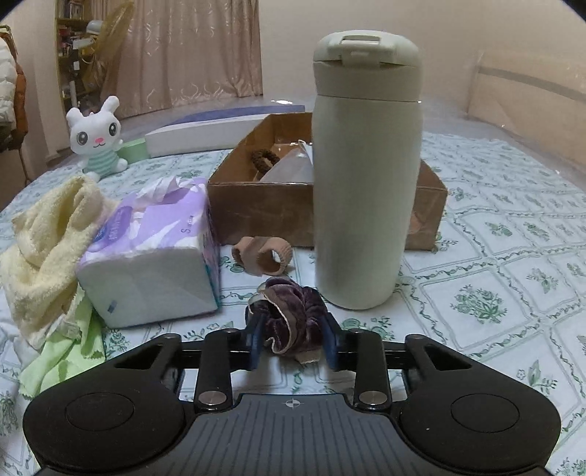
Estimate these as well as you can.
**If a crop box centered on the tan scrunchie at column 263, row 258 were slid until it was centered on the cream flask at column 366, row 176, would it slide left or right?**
Right.

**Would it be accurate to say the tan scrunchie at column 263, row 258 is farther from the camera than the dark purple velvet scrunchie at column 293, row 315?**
Yes.

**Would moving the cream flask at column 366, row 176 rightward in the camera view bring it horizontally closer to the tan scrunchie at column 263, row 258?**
No.

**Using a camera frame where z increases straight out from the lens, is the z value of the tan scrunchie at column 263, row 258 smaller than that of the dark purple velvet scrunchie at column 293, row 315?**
No.

